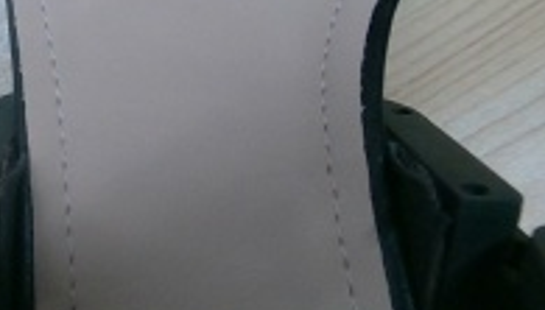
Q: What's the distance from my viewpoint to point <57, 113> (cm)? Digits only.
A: 7.9
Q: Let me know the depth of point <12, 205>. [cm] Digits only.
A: 7.5
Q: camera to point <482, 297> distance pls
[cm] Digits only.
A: 8.5
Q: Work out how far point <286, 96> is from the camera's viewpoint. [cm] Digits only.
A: 8.2
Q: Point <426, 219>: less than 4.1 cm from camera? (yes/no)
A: no
